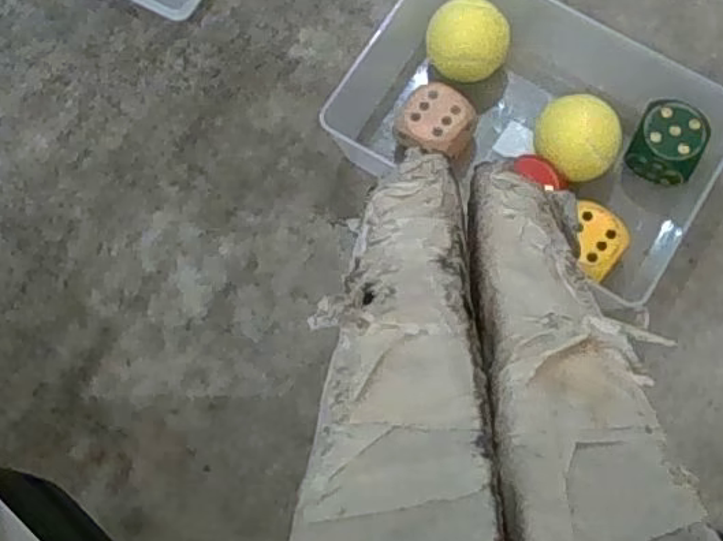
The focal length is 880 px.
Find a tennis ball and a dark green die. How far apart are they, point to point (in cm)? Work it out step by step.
Tennis ball: at (470, 28), depth ≈ 65.1 cm
Dark green die: at (671, 137), depth ≈ 63.1 cm
Gap across the image ≈ 16.6 cm
Depth gap = 65.1 - 63.1 = 2.0 cm
Straight-line distance = √(gap across the image² + depth gap²) = √(16.6² + 2.0²) = 16.7 cm
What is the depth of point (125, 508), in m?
0.630
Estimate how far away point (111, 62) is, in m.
0.726
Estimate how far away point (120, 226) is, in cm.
68.7
